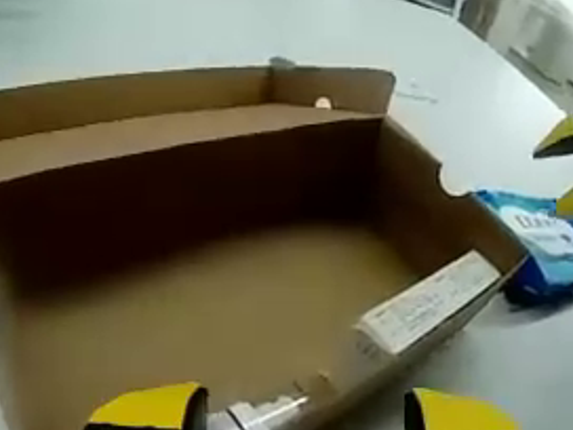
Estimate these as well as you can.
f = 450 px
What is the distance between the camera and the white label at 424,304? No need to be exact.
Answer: 234 mm
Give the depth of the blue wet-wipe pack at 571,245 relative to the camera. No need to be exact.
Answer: 368 mm
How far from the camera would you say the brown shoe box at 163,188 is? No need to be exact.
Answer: 249 mm
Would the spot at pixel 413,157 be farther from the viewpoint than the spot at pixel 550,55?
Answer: nope
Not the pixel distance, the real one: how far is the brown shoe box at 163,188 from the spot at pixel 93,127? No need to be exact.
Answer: 116 mm
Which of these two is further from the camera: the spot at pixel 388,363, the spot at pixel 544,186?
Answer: the spot at pixel 544,186
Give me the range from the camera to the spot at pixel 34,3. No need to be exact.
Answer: 520 mm
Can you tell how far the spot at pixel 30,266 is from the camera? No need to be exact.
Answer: 222 mm
